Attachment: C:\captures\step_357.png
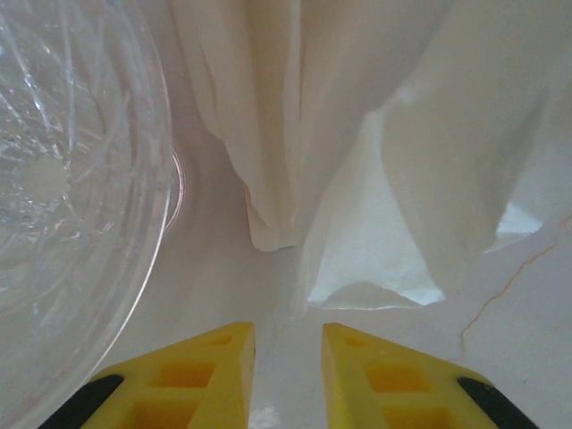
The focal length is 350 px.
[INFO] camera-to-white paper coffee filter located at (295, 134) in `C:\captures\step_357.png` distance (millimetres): 141
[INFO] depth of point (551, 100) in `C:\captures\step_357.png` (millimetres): 164
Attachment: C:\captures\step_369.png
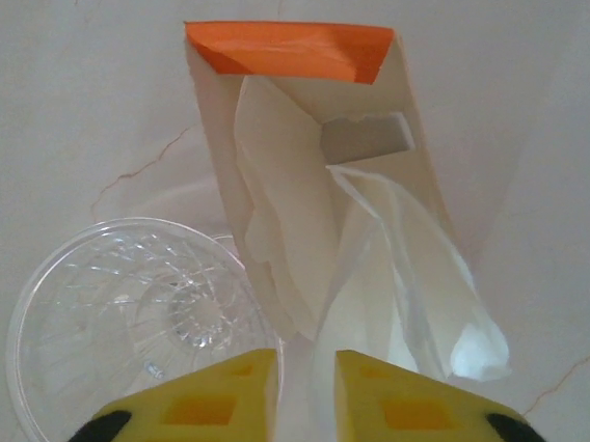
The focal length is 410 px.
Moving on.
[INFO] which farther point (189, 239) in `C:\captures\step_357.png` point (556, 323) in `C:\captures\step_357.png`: point (556, 323) in `C:\captures\step_357.png`
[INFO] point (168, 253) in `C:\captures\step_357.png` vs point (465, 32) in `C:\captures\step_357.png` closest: point (168, 253) in `C:\captures\step_357.png`
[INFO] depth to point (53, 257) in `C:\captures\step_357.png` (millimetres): 127
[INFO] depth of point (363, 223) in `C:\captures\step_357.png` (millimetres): 148
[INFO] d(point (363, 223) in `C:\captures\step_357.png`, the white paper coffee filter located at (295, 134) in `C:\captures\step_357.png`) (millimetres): 47
